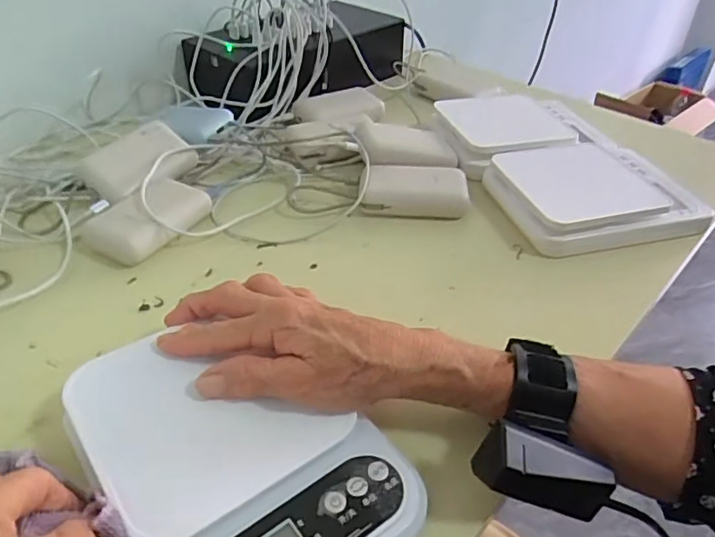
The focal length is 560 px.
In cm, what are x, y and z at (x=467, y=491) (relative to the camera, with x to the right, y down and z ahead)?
(6.3, 12.7, 31.9)

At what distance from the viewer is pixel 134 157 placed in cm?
53.9

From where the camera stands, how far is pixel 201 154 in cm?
57.1

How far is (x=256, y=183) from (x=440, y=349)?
1.051ft

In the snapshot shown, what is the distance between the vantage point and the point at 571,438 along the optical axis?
1.023 ft

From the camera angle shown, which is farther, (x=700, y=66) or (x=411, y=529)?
(x=700, y=66)

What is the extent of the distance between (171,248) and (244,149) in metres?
0.151

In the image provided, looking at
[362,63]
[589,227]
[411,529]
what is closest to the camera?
[411,529]

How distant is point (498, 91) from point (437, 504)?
0.548 meters

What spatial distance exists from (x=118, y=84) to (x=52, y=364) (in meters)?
0.408

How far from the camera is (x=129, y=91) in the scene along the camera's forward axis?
0.674 metres

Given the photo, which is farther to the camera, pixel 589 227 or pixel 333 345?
pixel 589 227

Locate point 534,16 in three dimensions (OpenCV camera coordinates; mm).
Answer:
(459, -656, 1450)

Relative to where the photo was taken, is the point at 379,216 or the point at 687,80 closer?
the point at 379,216

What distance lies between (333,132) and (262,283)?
0.846 feet

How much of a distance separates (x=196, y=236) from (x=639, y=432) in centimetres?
36.6

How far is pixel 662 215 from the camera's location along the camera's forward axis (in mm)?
491

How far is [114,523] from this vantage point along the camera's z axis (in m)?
0.258

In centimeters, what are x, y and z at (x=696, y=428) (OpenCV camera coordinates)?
(18.4, 8.7, 30.2)

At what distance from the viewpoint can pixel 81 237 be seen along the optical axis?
1.591ft

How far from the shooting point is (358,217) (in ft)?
1.697

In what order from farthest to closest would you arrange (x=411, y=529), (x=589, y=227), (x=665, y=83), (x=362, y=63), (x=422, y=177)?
(x=665, y=83) > (x=362, y=63) > (x=422, y=177) > (x=589, y=227) > (x=411, y=529)

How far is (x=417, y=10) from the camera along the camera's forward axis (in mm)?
1179
